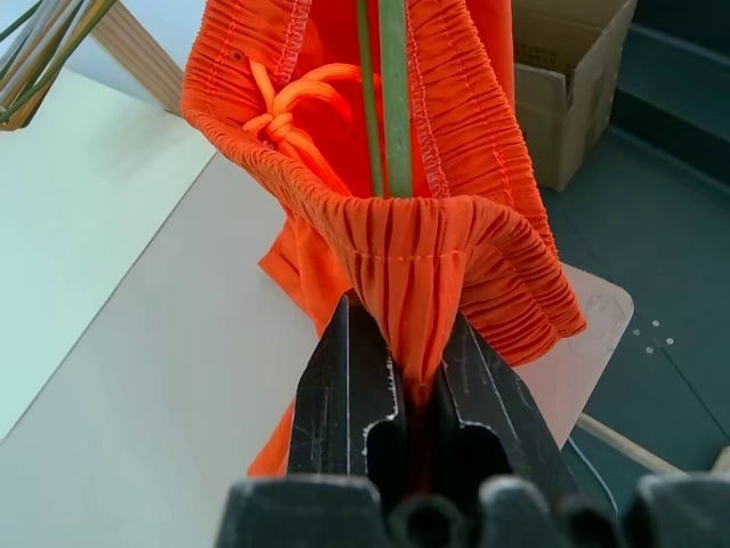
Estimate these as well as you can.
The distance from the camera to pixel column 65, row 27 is 36.4 cm.
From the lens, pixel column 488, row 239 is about 7.5 cm away.
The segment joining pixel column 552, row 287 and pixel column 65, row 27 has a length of 43.7 cm.
